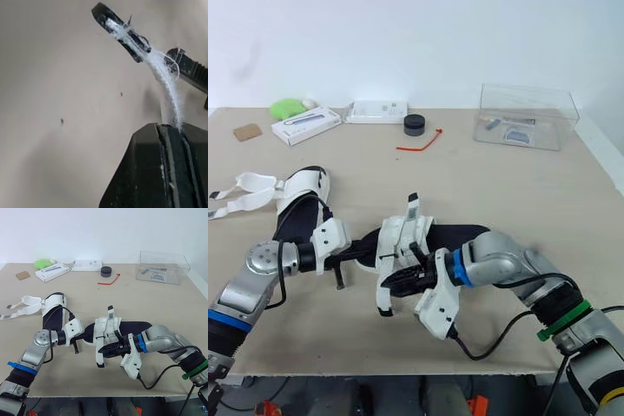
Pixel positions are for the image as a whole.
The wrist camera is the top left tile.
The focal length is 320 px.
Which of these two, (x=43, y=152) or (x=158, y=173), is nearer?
(x=158, y=173)

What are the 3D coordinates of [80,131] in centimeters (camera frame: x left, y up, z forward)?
(1.2, -1.5, 17.0)

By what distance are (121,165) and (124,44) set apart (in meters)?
0.036

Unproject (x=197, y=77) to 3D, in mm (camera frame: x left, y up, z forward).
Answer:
(-46, 13, 152)

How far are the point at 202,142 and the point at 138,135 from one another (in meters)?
0.016

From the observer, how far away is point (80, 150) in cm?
16.7

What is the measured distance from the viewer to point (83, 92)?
0.176 metres

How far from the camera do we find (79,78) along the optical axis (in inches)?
6.97

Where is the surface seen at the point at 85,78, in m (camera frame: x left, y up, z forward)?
(0.010, 0.014, 0.179)

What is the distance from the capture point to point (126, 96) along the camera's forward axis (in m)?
0.193

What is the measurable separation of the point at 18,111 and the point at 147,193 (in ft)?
0.329

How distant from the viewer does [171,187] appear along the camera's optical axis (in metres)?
0.064

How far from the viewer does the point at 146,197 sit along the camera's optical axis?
0.198 ft

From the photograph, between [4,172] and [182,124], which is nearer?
[182,124]

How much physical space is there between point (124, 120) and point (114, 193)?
12.3 centimetres

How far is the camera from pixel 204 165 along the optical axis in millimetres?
66

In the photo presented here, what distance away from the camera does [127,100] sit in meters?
0.193

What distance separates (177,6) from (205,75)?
4.26 inches

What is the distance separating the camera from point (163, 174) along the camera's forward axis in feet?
0.214

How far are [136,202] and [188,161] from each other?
0.016 meters

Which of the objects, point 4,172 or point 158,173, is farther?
point 4,172
